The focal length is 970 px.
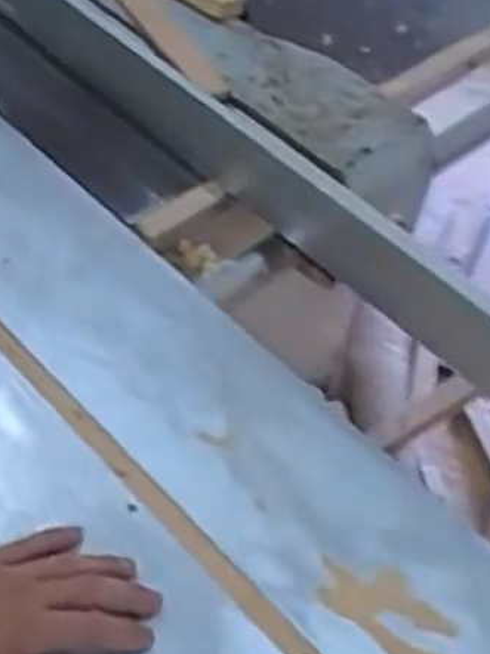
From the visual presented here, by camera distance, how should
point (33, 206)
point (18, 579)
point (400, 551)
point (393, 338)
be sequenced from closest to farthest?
1. point (18, 579)
2. point (400, 551)
3. point (33, 206)
4. point (393, 338)

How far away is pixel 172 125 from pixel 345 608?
47.9cm

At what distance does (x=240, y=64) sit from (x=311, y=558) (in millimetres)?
493

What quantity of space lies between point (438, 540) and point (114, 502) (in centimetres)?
23.3

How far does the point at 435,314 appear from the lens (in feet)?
2.551

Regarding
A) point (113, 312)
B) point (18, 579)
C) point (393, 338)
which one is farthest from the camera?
point (393, 338)

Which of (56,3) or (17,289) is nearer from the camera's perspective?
(17,289)

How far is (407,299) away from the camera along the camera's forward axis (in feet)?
2.616

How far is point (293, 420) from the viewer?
0.757 m

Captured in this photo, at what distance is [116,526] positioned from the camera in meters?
0.686

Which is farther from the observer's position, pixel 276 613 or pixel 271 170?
pixel 271 170

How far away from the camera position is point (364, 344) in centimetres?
177.7

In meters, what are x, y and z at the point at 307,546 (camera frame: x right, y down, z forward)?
(0.044, 0.153, 0.695)

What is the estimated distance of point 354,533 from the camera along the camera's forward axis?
0.706 meters

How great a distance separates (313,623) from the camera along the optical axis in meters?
0.665

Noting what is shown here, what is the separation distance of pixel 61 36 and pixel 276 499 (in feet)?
1.785

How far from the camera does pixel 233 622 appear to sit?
654 mm

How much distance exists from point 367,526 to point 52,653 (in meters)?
0.236

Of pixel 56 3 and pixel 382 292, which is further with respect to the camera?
pixel 56 3

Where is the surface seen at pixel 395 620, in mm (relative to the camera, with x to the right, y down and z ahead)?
(102, 197, 669)

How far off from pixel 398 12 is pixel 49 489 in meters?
0.765

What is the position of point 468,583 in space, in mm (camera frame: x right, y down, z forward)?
(155, 177, 689)

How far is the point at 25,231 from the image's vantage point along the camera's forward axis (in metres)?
0.858
